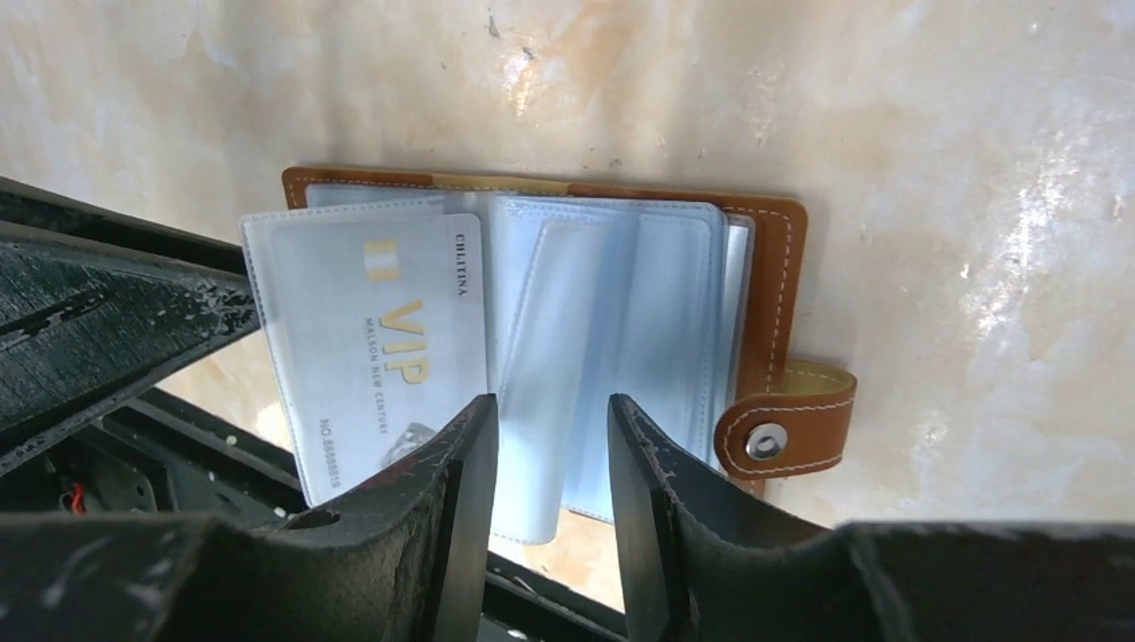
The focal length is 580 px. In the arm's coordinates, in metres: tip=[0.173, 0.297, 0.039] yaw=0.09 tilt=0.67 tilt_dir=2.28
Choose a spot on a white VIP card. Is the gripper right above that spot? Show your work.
White VIP card: at (376, 320)
Where the gripper would land: (570, 387)
Gap right in the picture ≈ -0.051 m
Gap up in the picture ≈ 0.017 m
Picture right, in the arm's axes = (cos(yaw), sin(yaw)) = (cos(0.09), sin(0.09)) = (0.996, 0.090)
Picture up, in the arm's axes = (-sin(yaw), cos(yaw)) = (-0.090, 0.996)
Move = gap right * picture right + gap up * picture up = -0.051 * (0.996, 0.090) + 0.017 * (-0.090, 0.996) = (-0.052, 0.012) m
New position = tip + move = (0.173, 0.297) + (-0.052, 0.012) = (0.121, 0.309) m
Distance to move = sqrt((-0.052)^2 + 0.012^2) = 0.053 m
Lined up (within 0.02 m)? 0.053 >= 0.02, so no
